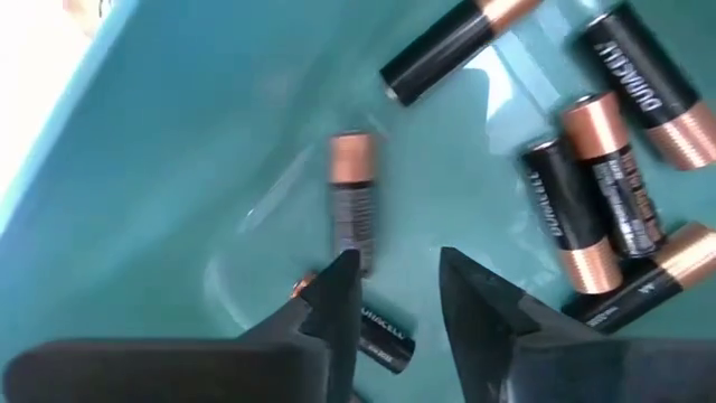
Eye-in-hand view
Would you need to slide right to line up with the coppery-ended battery @ (x=650, y=83)?
Yes

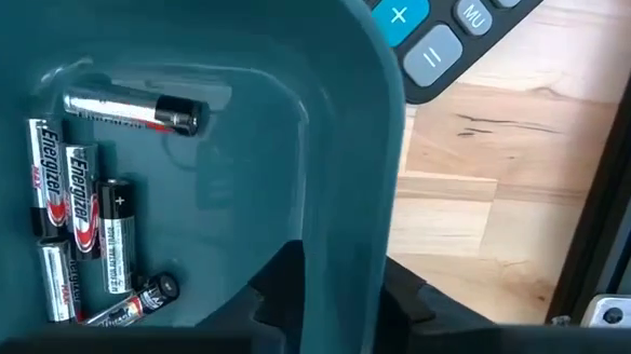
Would you need to slide right to line up with the silvery battery @ (x=58, y=263)?
No

